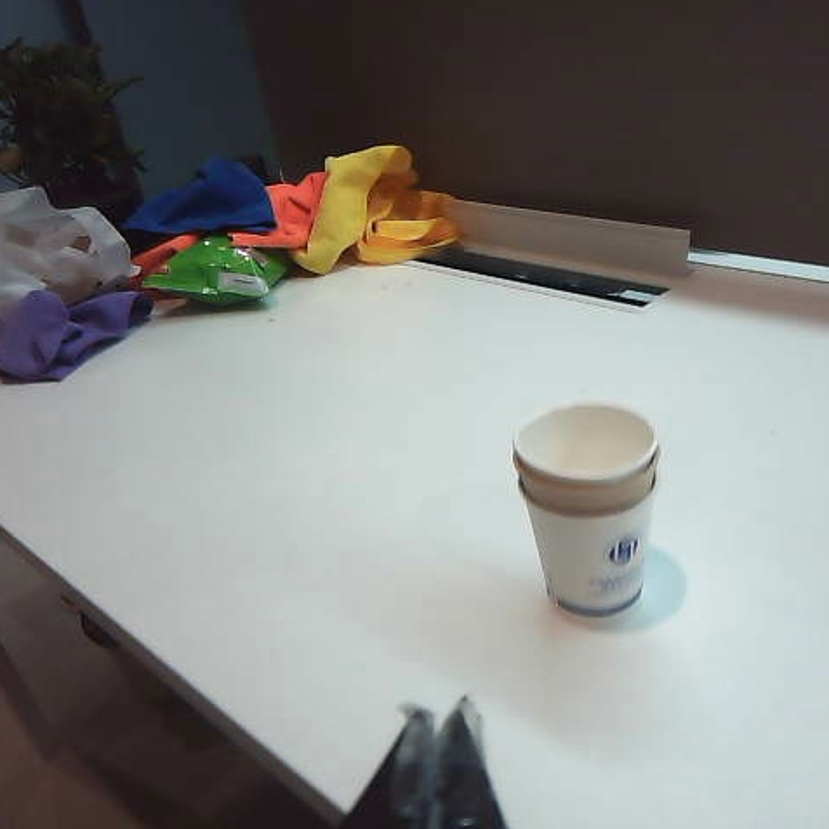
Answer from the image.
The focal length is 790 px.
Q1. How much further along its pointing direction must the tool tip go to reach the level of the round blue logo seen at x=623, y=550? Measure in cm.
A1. Roughly 25.3 centimetres

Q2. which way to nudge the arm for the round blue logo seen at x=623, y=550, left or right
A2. Right

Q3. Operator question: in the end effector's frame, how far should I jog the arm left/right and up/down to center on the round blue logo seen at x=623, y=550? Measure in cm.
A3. Right by 6.0 centimetres, down by 19.7 centimetres

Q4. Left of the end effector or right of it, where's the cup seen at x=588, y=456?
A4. Right

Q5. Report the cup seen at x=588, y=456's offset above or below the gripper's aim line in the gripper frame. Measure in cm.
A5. Down by 17.8 centimetres

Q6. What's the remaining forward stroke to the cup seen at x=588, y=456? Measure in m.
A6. Roughly 0.311 metres

